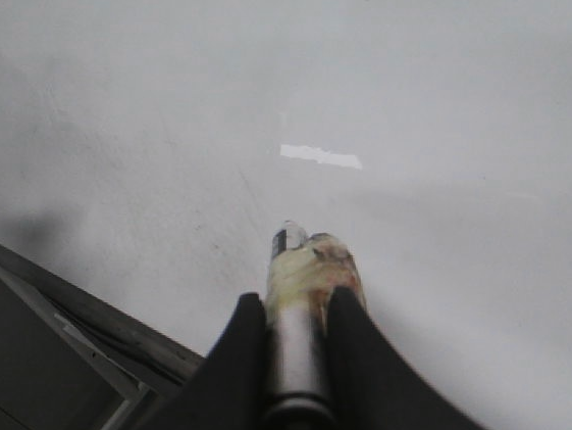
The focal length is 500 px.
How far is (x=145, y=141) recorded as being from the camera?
0.379 meters

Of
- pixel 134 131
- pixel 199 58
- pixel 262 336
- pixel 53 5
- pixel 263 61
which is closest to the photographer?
pixel 262 336

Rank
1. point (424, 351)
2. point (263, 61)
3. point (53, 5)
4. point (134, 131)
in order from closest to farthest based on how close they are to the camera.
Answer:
point (424, 351)
point (263, 61)
point (134, 131)
point (53, 5)

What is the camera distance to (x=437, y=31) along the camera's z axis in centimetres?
23.2

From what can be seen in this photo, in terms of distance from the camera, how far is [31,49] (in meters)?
0.469

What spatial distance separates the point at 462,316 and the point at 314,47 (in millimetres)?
161

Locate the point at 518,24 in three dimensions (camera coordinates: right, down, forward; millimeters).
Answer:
(99, -82, 211)

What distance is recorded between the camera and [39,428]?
3.956 feet

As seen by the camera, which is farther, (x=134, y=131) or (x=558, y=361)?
(x=134, y=131)

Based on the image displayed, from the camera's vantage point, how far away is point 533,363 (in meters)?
0.218

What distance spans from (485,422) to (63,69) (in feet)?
1.367

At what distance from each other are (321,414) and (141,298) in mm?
329

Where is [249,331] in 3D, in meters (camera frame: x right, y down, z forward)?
(-0.007, 0.021, 0.094)

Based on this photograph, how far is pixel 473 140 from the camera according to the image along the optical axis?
0.741 ft

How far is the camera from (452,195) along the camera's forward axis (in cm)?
23.4

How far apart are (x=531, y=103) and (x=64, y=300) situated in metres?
0.402

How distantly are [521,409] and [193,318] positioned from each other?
21.3 centimetres

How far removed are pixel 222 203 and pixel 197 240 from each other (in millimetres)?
37

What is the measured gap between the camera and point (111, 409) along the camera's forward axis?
4.375 feet

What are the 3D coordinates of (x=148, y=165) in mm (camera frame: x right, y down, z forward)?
(-104, -37, 379)

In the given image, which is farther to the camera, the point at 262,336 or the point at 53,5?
the point at 53,5

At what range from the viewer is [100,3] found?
0.398 meters

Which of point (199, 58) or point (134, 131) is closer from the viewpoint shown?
point (199, 58)
